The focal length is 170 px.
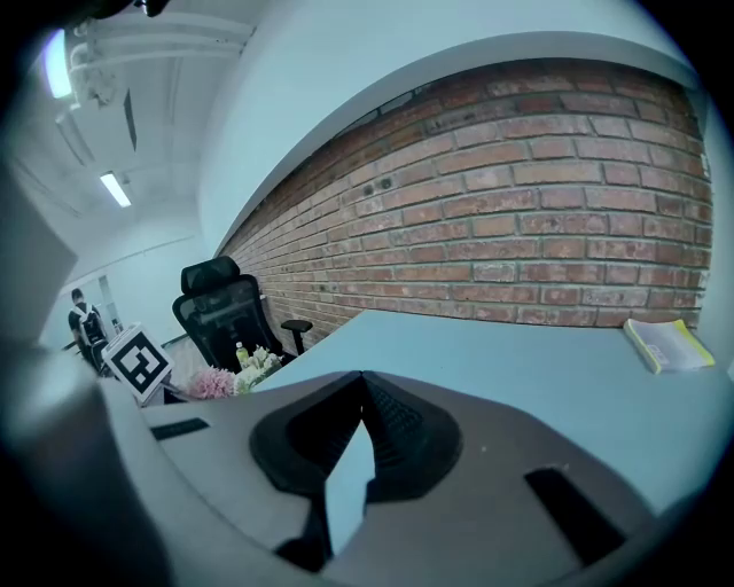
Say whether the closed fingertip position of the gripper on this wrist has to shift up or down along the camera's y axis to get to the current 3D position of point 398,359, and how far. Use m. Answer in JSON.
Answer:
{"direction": "down", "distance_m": 0.116}

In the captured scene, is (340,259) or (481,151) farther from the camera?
(340,259)

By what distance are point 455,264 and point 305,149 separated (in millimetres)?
648

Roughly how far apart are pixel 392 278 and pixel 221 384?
0.531 m

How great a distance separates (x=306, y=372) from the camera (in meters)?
0.407

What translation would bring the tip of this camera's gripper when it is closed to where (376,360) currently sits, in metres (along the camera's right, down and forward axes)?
(0.035, 0.124, 0.301)

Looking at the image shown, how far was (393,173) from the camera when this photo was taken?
0.458 meters

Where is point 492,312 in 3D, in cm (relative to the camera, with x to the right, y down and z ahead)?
(35.6, 6.6, 42.0)

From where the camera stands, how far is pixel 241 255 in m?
1.627

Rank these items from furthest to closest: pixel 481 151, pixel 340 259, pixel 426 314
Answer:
pixel 340 259 → pixel 426 314 → pixel 481 151

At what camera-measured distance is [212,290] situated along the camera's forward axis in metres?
0.795

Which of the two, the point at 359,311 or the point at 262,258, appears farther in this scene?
the point at 262,258

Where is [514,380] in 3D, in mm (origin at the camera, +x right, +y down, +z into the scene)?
(278, 171, 242)

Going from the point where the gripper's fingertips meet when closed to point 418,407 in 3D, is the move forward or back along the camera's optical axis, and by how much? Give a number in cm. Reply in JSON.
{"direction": "back", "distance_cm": 4.7}

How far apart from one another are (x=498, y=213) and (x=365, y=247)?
0.426m

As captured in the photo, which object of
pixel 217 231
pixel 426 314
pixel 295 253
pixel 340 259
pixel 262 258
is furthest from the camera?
pixel 217 231

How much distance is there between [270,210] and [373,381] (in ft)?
3.884

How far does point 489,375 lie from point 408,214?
452 mm

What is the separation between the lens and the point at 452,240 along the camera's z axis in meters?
0.432

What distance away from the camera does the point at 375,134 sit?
0.436m

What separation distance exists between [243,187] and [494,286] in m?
1.299

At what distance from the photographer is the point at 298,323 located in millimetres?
894

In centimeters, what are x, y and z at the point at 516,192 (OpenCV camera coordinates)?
(34.9, -22.4, 29.4)

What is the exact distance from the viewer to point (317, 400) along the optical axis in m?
0.065

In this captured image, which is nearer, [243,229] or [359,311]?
[359,311]

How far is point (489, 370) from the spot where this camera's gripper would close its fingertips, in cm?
33.1

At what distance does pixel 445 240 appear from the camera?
1.451 feet
